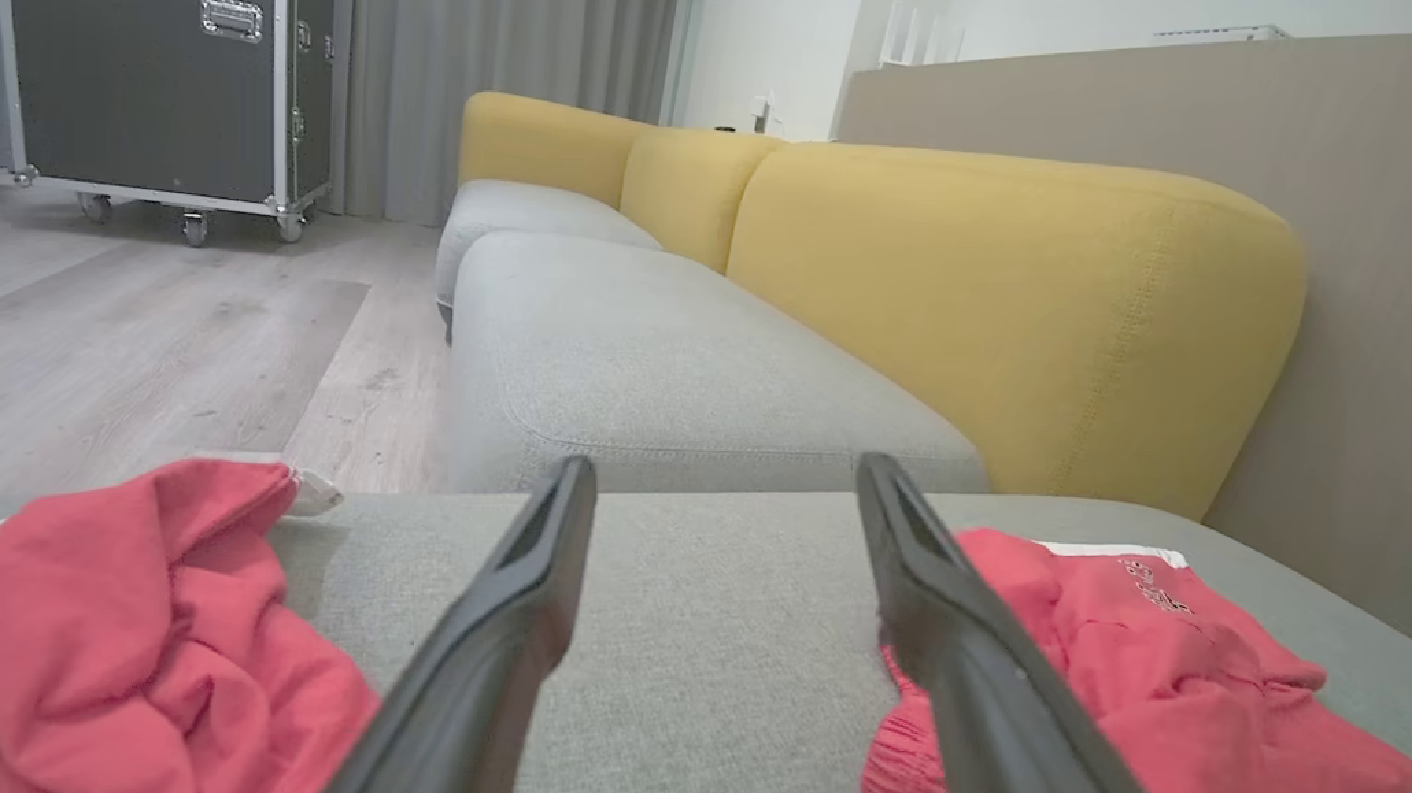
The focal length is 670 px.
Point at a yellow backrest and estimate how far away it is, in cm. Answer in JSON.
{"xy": [1071, 295], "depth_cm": 74.0}
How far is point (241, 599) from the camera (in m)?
0.209
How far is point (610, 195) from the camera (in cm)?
259.2
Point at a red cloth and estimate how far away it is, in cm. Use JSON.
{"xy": [96, 644], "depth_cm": 18.4}
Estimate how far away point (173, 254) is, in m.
1.910
